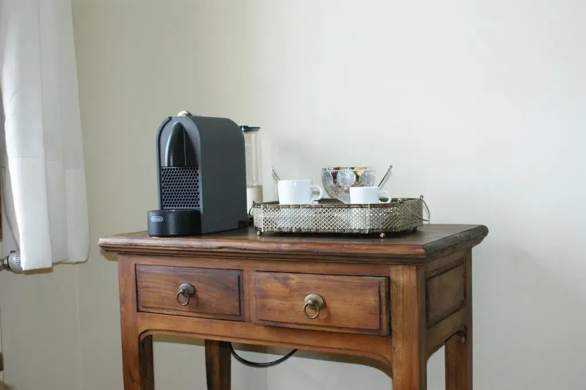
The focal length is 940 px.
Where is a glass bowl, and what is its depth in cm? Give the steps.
Pixel: (346, 180)
Opposite edges: (323, 185), (375, 174)
Apparent span = √((375 - 323)² + (185 - 174)²) = 53 px
Real span ≈ 11.3 cm
Depth = focal length × real span / apparent span = 940 × 11.3 / 53 = 200.4 cm
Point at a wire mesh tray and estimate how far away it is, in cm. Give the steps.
Pixel: (340, 217)
Opposite edges: (253, 219), (428, 215)
Apparent span = √((428 - 253)² + (219 - 215)²) = 175 px
Real span ≈ 33.9 cm
Depth = focal length × real span / apparent span = 940 × 33.9 / 175 = 182.1 cm
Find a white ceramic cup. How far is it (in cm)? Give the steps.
Pixel: (298, 192)
Opposite edges: (277, 191), (323, 192)
Apparent span = √((323 - 277)² + (192 - 191)²) = 46 px
Real span ≈ 9.3 cm
Depth = focal length × real span / apparent span = 940 × 9.3 / 46 = 190.0 cm
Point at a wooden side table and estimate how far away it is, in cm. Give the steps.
Pixel: (301, 298)
Opposite edges: (122, 295), (471, 300)
Apparent span = √((471 - 122)² + (300 - 295)²) = 349 px
Real span ≈ 67.5 cm
Depth = focal length × real span / apparent span = 940 × 67.5 / 349 = 181.8 cm
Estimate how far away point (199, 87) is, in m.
2.433
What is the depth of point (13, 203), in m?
2.267
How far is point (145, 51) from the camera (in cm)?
250.7
